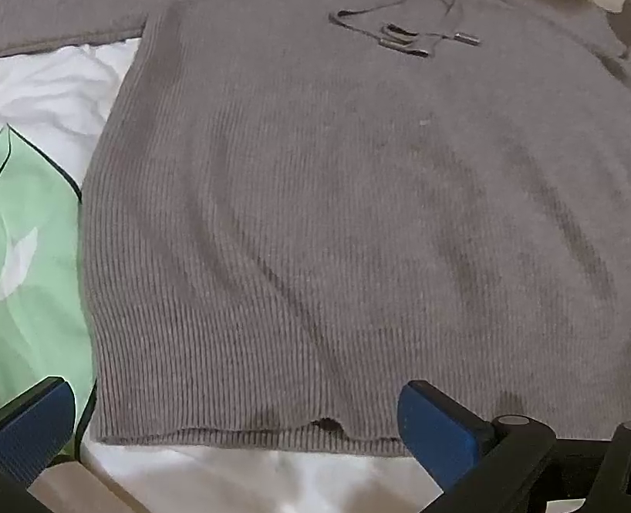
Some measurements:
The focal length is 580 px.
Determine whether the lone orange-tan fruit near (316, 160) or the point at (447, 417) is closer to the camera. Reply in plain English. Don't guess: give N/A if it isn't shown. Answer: N/A
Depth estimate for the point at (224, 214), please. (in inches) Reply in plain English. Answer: The depth is 11.1 inches.
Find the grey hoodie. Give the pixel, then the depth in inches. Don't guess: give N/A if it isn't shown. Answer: (397, 204), 11.9 inches
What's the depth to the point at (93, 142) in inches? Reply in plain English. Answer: Somewhere near 13.2 inches.
